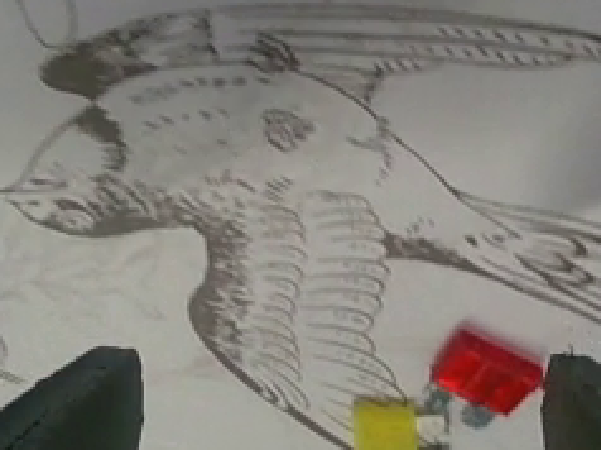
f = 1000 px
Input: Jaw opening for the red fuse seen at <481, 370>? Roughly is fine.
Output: About 2 centimeters, judging by the image.
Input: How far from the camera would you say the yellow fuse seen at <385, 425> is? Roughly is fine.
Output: Maybe 19 centimeters.
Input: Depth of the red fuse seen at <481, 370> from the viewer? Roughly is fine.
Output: The camera is 18 centimeters from the red fuse seen at <481, 370>.
